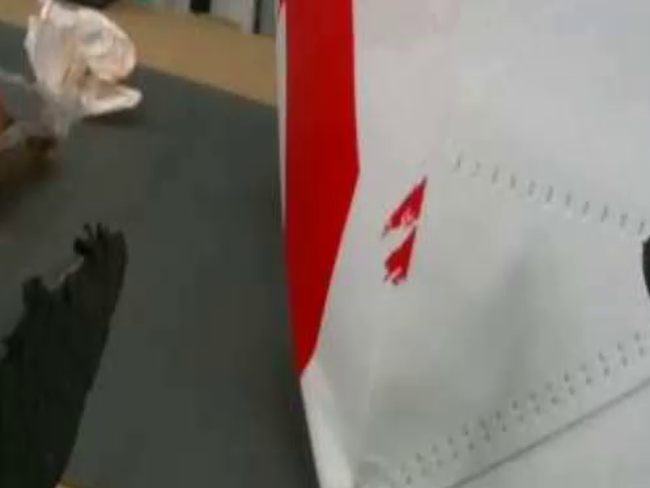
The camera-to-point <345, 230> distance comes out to nineteen centimetres.
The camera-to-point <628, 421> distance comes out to eighteen centimetres.
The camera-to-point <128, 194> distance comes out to thirty-seven centimetres.
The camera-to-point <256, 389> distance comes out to twenty-six centimetres.
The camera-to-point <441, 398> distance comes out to nineteen centimetres.
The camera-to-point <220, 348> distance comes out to twenty-eight centimetres.
